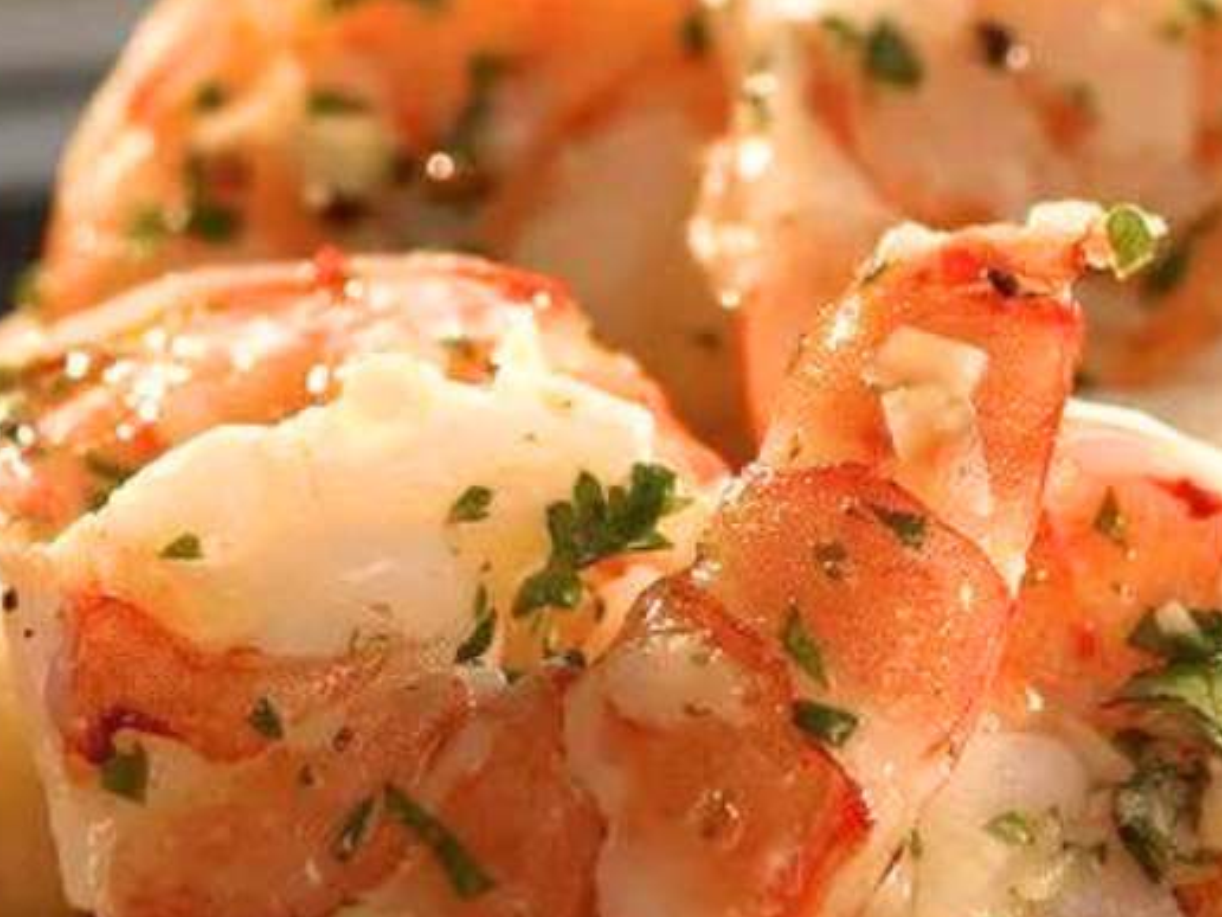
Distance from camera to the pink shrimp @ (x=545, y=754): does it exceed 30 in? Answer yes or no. No.
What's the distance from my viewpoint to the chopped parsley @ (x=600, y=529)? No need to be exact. About 15 in.
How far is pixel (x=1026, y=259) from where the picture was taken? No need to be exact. About 15 in.
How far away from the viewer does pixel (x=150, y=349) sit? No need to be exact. About 16 in.
